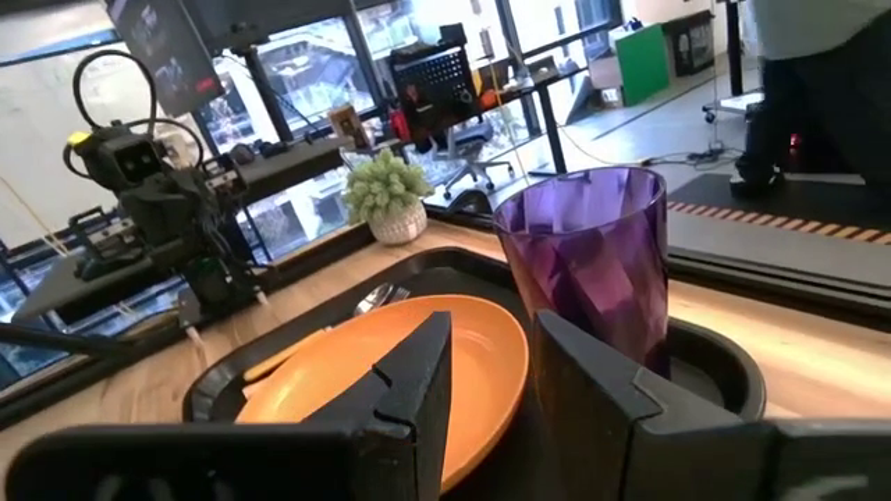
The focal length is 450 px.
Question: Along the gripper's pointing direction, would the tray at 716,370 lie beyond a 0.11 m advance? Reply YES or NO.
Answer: YES

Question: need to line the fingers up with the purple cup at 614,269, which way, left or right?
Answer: right

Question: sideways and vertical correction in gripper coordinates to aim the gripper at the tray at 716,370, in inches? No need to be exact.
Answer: 7 in right and 5 in down

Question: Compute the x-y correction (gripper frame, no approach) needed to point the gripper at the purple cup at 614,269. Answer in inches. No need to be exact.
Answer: 3 in right and 1 in down

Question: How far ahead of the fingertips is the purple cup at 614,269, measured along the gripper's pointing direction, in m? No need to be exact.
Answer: roughly 0.10 m

